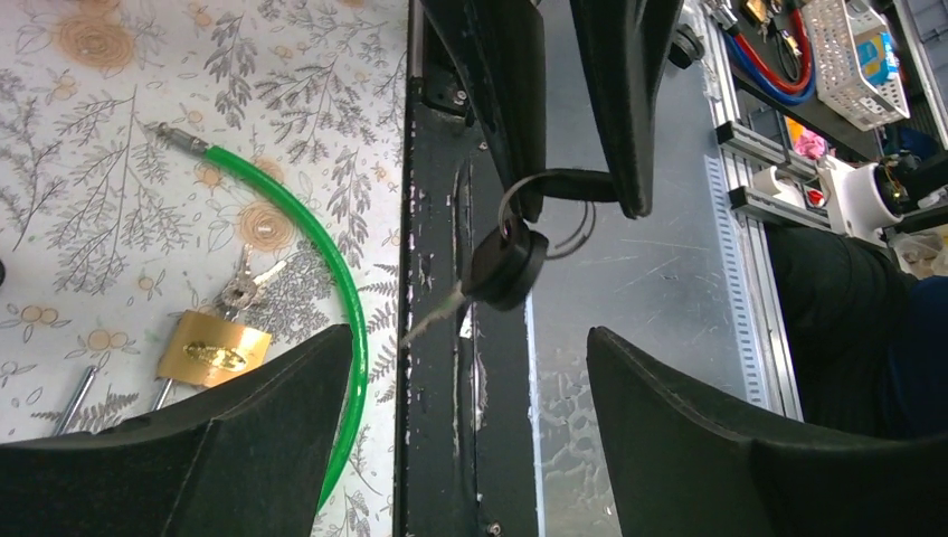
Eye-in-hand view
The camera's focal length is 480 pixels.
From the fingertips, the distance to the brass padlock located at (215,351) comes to 23.6 cm.
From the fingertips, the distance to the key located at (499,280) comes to 3.8 cm.
